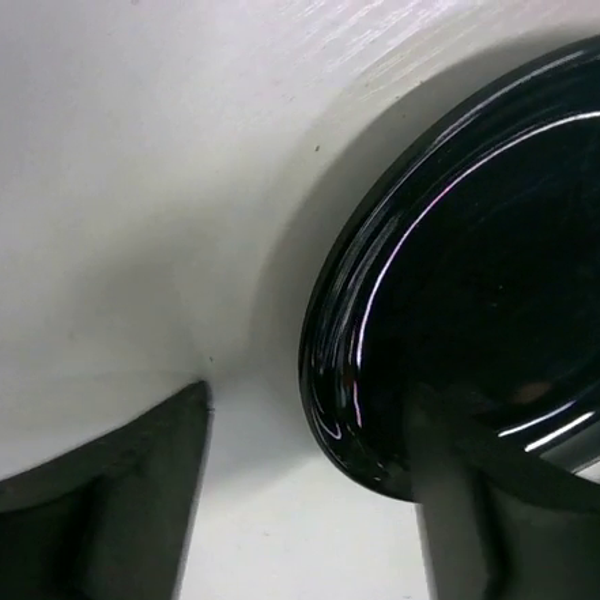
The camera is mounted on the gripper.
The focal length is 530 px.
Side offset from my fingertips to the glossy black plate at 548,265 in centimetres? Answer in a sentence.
In the left-right direction, the glossy black plate at 548,265 is displaced from the claw by 6.7 cm to the right.
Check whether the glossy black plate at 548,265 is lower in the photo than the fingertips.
No.
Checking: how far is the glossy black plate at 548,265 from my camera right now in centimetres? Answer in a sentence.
From the viewpoint of this photo, the glossy black plate at 548,265 is 14.6 cm away.
